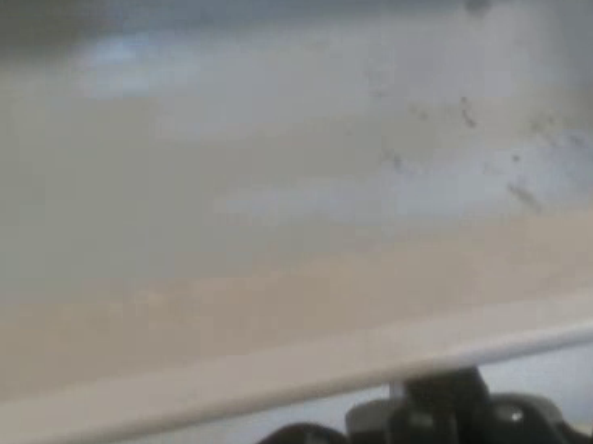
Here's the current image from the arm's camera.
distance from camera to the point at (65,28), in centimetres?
34.0 cm.
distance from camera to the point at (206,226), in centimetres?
31.5 cm.
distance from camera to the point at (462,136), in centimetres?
34.1 cm.
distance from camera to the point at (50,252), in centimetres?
30.4 cm.
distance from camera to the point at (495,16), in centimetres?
36.4 cm.
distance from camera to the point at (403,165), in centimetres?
33.4 cm.
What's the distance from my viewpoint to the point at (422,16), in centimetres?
36.1 cm.
